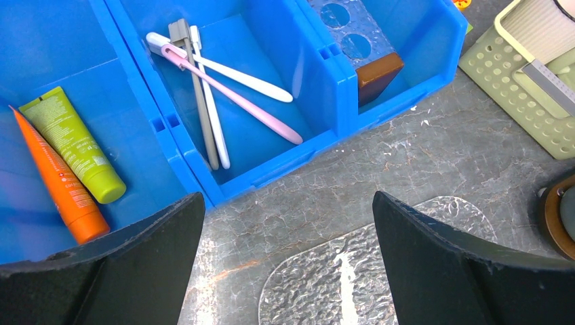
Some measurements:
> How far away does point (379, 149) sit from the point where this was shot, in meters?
0.37m
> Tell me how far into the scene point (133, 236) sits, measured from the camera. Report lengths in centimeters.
9cm
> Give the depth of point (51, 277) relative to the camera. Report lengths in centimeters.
5cm
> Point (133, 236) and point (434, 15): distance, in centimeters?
35cm
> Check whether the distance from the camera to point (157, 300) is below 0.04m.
no
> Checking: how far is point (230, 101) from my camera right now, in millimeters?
353mm
